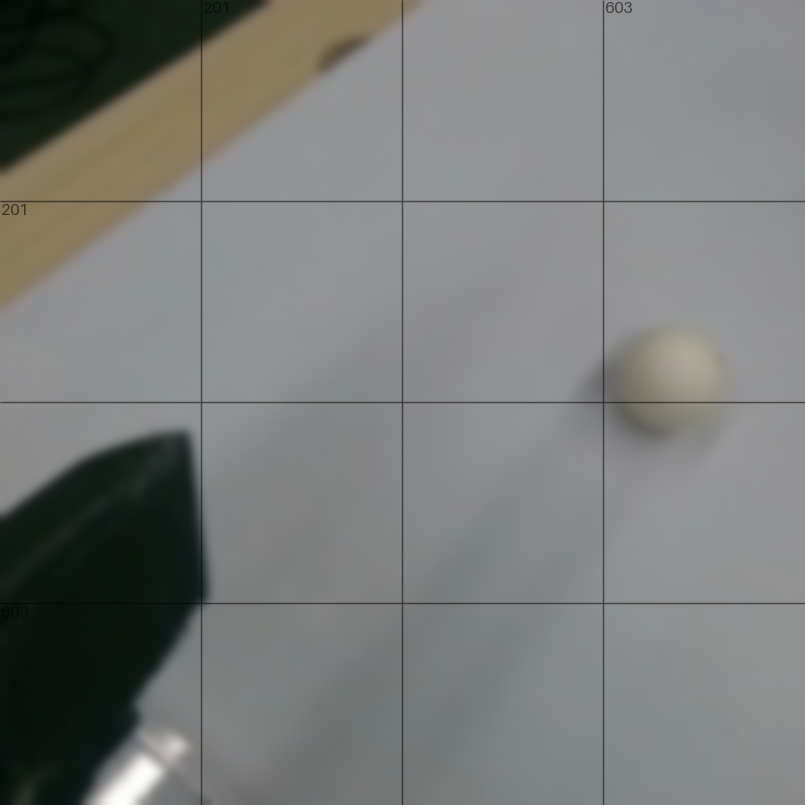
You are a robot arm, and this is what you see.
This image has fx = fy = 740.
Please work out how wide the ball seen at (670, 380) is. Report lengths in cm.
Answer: Approximately 3.8 cm
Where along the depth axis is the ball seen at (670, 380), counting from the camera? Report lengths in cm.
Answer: Approximately 27.3 cm
